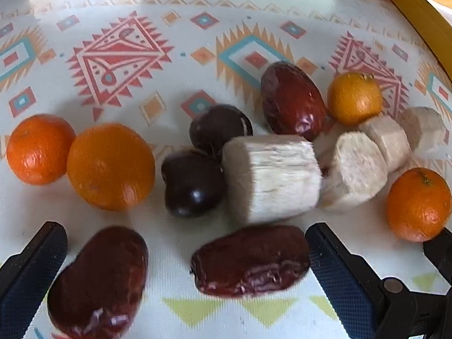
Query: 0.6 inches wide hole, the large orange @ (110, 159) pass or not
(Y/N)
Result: N
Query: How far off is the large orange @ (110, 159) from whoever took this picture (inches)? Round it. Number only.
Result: 4
